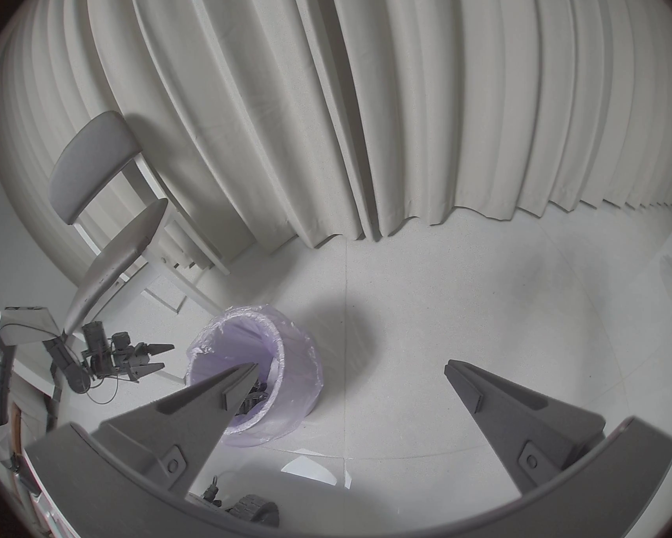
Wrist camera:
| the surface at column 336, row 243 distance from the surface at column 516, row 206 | 71.8cm |
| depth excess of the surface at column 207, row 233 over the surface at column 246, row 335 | 35.3cm |
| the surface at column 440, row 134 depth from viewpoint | 45.0cm |
